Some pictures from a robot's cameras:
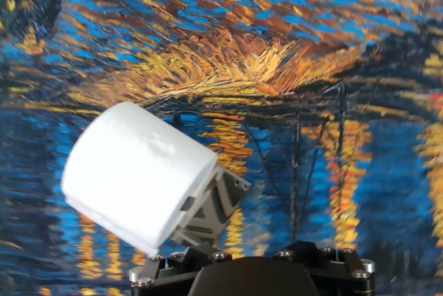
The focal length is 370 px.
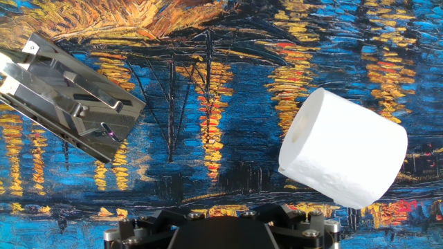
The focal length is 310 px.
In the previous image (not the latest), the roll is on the left.
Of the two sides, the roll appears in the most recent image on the right.
